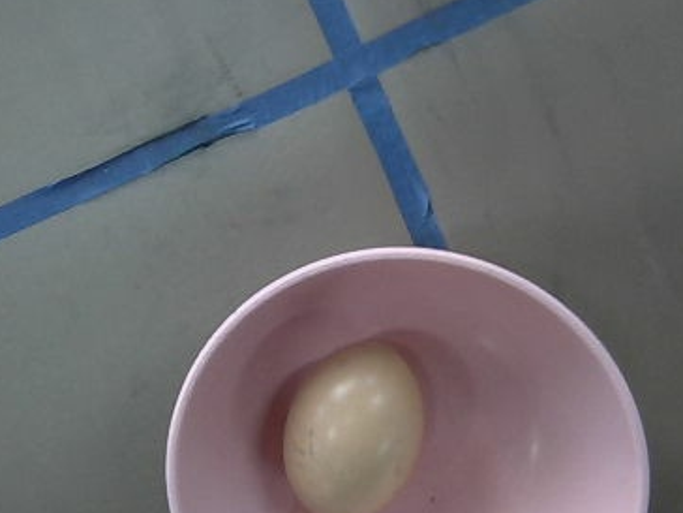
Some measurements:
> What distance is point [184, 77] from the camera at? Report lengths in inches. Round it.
~11 in
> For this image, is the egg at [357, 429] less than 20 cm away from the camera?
no
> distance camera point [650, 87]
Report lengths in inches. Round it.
~11 in
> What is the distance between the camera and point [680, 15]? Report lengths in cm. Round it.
~27 cm
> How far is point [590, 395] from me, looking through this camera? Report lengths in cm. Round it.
~24 cm
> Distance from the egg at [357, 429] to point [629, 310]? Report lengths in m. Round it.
~0.10 m
